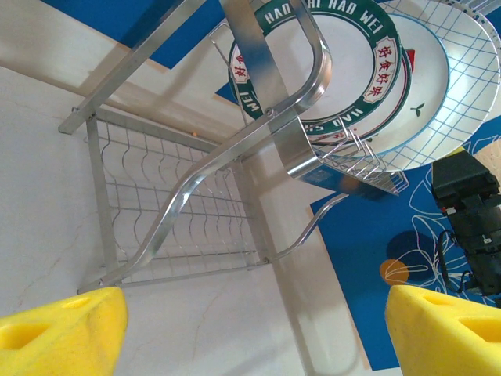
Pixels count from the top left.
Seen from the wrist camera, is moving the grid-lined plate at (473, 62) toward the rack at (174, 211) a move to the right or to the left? left
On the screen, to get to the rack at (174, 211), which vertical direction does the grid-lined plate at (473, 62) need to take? down
